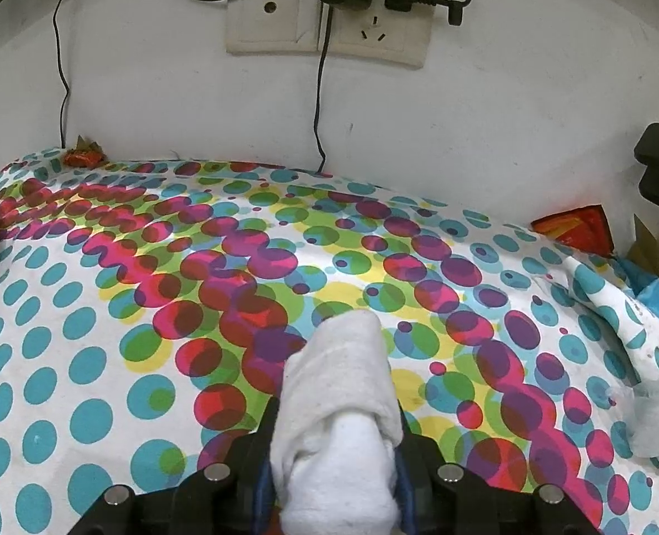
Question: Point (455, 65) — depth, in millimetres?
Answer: Roughly 224mm.

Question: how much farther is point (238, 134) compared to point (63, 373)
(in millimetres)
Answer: Roughly 176mm.

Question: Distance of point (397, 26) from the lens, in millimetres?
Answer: Roughly 213mm.

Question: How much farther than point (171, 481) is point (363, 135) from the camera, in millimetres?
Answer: Roughly 180mm.

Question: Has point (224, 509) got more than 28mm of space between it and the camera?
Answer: Yes.

